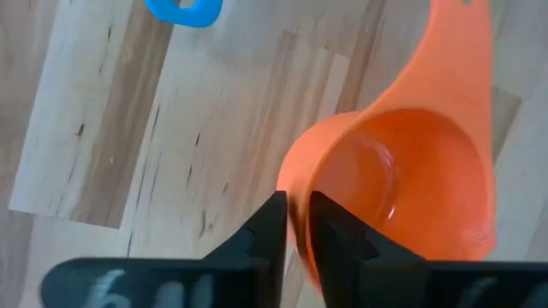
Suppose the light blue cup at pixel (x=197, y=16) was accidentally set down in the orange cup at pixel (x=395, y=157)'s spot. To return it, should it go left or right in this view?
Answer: left
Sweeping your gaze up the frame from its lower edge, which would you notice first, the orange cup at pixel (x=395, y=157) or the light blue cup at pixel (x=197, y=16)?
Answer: the orange cup
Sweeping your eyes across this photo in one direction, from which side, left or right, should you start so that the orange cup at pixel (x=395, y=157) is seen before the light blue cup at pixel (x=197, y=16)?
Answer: right
